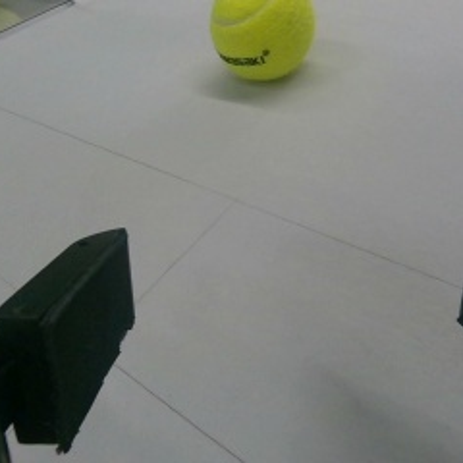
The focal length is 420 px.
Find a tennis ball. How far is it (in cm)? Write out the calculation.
Pixel: (263, 29)
Opposite edges: (213, 40), (311, 40)
Size in pixels = 311 - 213 = 98 px
True size ≈ 6.0 cm
Depth = focal length * true size / size in pixels = 420 * 6.0 / 98 = 25.7 cm
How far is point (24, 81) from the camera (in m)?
0.332
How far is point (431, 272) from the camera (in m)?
0.165
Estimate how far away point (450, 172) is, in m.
0.202
